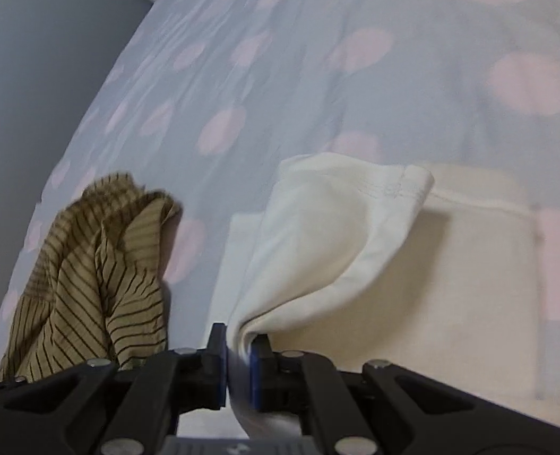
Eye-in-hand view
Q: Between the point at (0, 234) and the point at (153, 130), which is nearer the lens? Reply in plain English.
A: Of the point at (153, 130) and the point at (0, 234), nearest the camera position is the point at (153, 130).
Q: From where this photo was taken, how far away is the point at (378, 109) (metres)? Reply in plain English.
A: The range from the camera to the point at (378, 109) is 0.328 meters.
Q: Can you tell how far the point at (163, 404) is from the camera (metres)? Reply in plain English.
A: The point at (163, 404) sits 0.070 meters from the camera.
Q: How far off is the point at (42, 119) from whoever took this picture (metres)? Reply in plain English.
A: The distance from the camera to the point at (42, 119) is 1.398 meters.
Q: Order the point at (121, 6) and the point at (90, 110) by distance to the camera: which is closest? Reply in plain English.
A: Checking the point at (121, 6) against the point at (90, 110), the one with less depth is the point at (90, 110).
